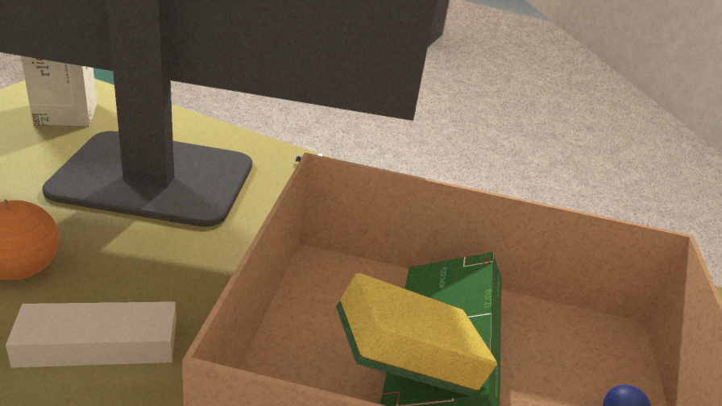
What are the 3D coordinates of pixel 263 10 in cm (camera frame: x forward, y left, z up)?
(66.2, 10.3, 20.4)

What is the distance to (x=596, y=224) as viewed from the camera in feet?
2.074

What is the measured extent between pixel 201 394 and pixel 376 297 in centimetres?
13.9

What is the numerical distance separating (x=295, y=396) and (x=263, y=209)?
39.0 cm

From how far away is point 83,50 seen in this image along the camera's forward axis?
70.9 cm

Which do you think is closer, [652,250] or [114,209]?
[652,250]

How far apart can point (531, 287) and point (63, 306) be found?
0.471 metres

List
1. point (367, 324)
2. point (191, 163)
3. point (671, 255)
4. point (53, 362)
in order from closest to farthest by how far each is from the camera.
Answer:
1. point (367, 324)
2. point (53, 362)
3. point (671, 255)
4. point (191, 163)

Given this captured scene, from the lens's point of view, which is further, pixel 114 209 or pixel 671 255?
pixel 114 209

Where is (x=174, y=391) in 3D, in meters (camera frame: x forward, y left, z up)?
(0.533, 0.159, -0.161)

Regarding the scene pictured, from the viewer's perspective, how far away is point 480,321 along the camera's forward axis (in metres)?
0.550

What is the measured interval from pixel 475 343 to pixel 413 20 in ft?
1.131

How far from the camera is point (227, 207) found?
0.749m

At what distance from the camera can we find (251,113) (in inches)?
112.69

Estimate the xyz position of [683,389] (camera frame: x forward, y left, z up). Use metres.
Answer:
(0.563, -0.290, -0.168)

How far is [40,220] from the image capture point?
1.969 feet

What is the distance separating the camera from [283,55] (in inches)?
27.06

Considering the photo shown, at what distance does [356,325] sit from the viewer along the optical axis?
45.4 centimetres

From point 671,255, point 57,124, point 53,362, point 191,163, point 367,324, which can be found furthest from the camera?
point 57,124

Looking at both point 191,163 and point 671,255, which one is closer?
point 671,255

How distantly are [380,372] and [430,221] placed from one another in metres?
0.174

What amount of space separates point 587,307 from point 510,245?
0.379 feet

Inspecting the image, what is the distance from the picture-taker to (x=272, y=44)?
2.236 ft
